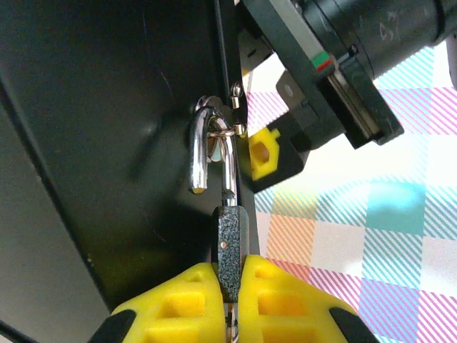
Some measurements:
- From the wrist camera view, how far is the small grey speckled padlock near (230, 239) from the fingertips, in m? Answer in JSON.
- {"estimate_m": 0.013}
